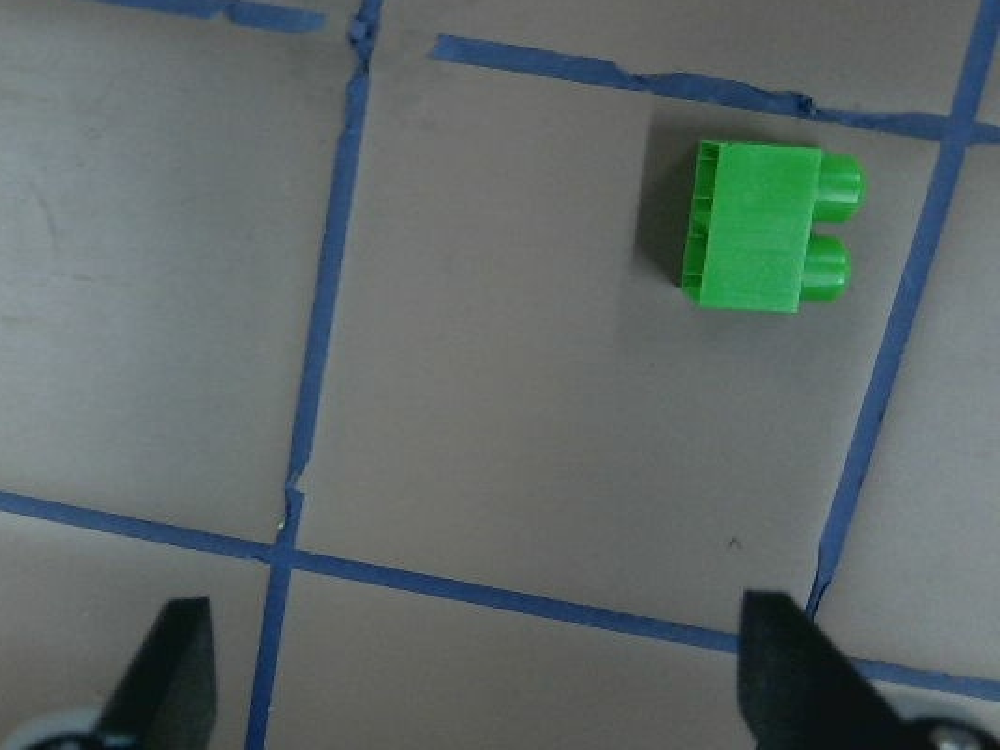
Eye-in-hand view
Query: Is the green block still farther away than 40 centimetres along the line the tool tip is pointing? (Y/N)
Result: N
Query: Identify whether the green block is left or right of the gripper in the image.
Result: Horizontally, the green block is offset from the gripper to the right.
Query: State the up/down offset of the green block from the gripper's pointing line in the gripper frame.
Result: To line the gripper up with the green block in its own frame, it must move 6 centimetres up.
